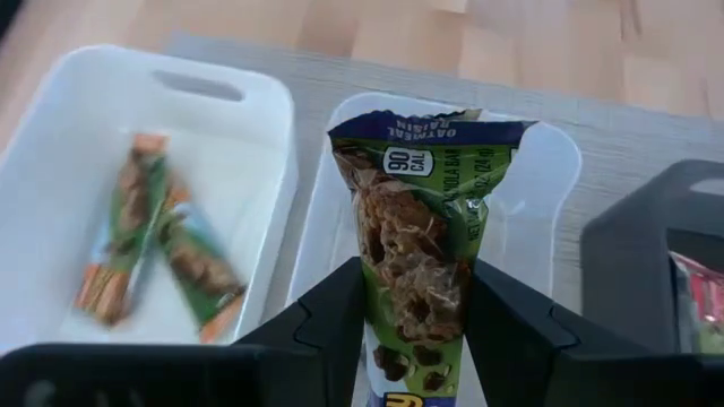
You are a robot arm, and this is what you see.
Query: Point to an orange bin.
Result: Orange bin not visible.
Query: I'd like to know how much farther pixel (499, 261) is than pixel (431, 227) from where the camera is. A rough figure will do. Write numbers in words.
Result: One hundred eighty-one millimetres.
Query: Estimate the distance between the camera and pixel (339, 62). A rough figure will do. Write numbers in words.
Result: Three hundred nine millimetres.
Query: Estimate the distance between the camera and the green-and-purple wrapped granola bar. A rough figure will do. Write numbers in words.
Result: Eighty-one millimetres.
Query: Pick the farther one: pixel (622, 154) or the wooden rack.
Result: No wooden rack in view.
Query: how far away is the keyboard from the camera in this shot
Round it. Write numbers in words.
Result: Not in the image.
